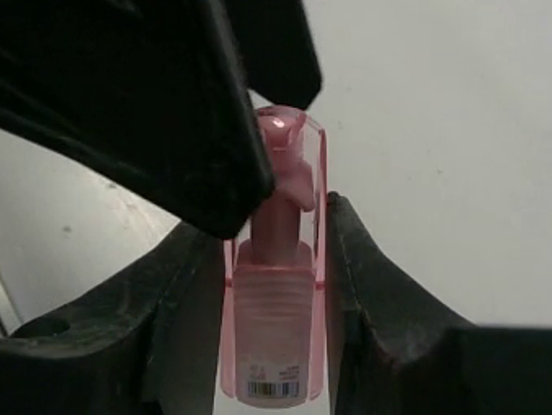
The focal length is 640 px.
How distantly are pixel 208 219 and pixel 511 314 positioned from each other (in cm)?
36.1

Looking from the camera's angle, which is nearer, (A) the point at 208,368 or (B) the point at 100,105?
(B) the point at 100,105

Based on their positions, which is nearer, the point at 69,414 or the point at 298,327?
the point at 69,414

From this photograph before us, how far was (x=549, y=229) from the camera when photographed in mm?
441

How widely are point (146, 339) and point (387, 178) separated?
14.88 inches

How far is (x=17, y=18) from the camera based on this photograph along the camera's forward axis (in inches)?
3.54

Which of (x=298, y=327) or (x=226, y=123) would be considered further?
(x=298, y=327)

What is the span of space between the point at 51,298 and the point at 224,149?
1.074 ft

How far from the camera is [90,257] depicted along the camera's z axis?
15.85 inches

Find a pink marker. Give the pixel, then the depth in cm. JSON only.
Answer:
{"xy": [276, 296], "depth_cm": 14.9}

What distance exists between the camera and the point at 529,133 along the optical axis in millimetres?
467

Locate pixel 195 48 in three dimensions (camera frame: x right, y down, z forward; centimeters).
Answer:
(-1.1, -2.3, 9.0)

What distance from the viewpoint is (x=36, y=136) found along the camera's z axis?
0.095 metres

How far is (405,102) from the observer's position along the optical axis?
46.4cm

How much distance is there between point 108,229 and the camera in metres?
0.409

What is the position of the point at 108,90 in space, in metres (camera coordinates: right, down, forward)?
(-0.025, -0.017, 0.094)

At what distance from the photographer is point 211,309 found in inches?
4.74

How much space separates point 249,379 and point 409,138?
319 mm
